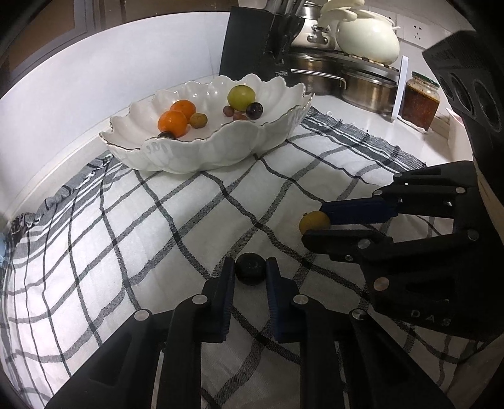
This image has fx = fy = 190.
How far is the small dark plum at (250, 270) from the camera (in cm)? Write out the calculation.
Real span ≈ 2.2 cm
Edges: (250, 252), (250, 285)
Span in the image = 285 - 252 = 33 px
Distance from the camera = focal length · real span / span in the image = 190 · 2.2 / 33 = 12.7 cm
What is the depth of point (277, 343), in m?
0.10
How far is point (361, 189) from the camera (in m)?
0.18
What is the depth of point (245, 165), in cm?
21.0
